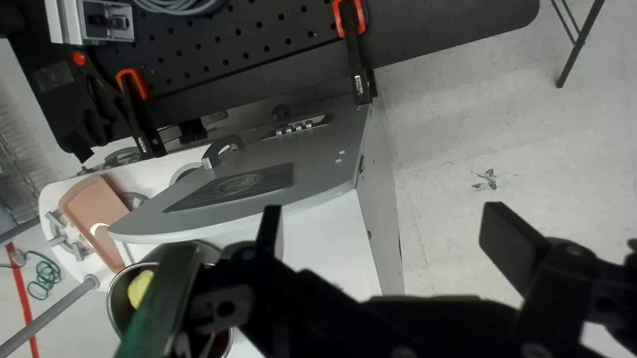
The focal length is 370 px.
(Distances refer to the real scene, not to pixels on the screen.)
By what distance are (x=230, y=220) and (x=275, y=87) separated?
0.189 meters

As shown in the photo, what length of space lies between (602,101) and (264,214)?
44.33 inches

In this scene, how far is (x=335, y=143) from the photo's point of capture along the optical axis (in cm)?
43.7

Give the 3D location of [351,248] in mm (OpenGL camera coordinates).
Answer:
(30, -63, -330)

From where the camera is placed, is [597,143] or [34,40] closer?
[34,40]

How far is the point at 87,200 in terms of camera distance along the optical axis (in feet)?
2.627

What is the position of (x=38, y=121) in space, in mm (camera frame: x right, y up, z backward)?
(-1019, 212, -1334)

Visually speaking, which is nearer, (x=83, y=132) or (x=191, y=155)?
(x=83, y=132)

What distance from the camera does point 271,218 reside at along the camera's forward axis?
13.9 centimetres

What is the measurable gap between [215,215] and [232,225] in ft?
0.086

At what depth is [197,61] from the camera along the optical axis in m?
0.411

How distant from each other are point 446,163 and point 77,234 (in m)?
0.982

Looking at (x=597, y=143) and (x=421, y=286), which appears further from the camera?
(x=421, y=286)

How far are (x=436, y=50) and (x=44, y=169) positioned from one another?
156.4 cm

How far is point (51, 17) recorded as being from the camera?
38.5 centimetres

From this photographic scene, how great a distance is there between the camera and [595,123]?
96.8 centimetres

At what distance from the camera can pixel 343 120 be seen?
0.585 m

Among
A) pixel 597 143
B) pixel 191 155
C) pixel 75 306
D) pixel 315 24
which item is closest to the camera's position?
pixel 315 24

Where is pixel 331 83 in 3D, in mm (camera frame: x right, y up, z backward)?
(39, 269, -1026)

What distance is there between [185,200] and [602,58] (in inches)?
41.63

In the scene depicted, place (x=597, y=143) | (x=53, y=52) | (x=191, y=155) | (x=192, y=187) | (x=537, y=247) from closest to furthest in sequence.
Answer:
(x=537, y=247)
(x=192, y=187)
(x=53, y=52)
(x=191, y=155)
(x=597, y=143)

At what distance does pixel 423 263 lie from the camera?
46.93 inches

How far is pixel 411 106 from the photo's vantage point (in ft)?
3.418
